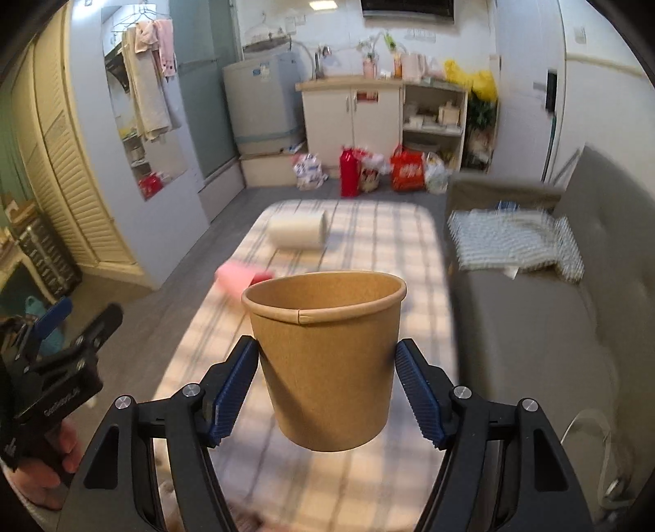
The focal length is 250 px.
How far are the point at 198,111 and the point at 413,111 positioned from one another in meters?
1.554

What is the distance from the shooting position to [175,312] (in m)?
1.037

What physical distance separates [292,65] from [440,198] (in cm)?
151.5

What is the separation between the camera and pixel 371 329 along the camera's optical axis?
0.091 metres

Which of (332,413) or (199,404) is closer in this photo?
(199,404)

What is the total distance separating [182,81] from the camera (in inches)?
40.31

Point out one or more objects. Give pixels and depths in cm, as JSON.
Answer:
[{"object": "brown paper cup", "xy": [326, 360], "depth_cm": 9.0}, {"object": "grey sofa", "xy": [532, 327], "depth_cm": 49.6}, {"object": "checked cloth", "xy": [516, 246], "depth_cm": 66.4}, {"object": "checked table", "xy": [369, 483], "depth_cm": 19.2}]

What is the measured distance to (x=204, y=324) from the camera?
35.9 cm

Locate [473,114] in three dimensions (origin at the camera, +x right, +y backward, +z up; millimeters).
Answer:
(1088, -1361, 1200)

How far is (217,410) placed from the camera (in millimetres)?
64

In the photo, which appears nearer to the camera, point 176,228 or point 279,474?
point 279,474

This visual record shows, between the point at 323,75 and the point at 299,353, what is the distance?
2.258 m

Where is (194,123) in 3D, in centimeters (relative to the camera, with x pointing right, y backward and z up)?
(-88.2, -127.0, 100.2)

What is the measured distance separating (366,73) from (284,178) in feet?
3.462

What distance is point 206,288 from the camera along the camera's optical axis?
3.739 ft

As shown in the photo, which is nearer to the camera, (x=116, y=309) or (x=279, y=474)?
(x=116, y=309)

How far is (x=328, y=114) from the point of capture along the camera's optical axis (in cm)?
154.1

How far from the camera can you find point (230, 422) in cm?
7.1
